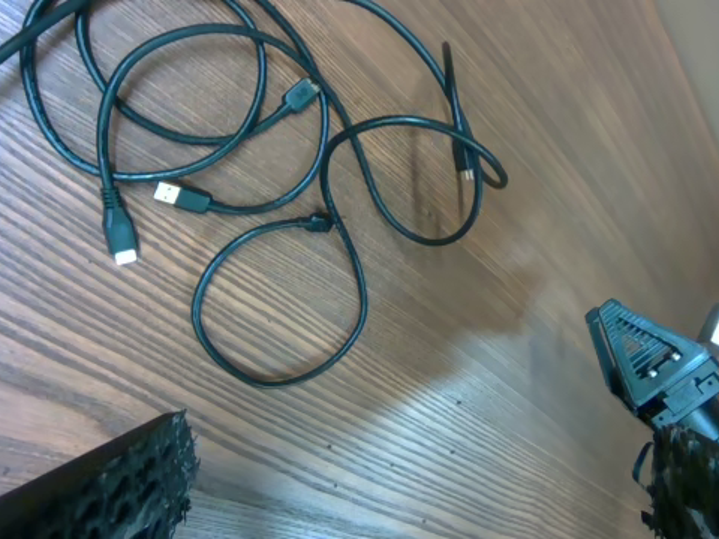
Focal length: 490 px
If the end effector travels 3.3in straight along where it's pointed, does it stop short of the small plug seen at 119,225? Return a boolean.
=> True
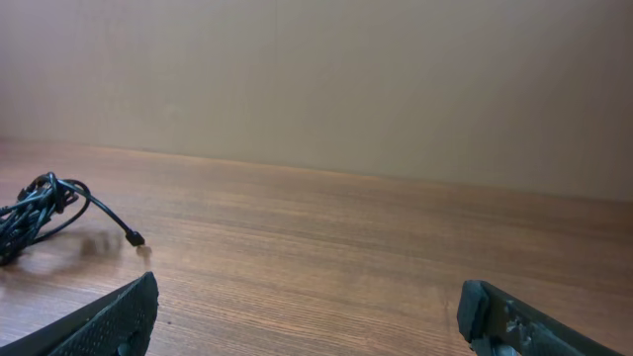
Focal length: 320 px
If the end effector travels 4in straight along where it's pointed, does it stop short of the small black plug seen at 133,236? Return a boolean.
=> True
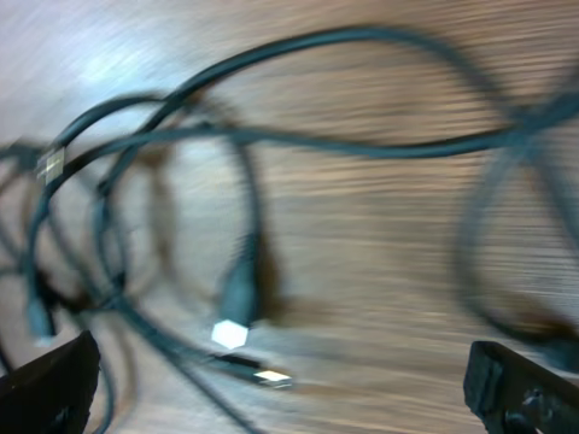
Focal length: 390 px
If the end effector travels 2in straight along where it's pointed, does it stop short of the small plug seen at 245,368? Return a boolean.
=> True
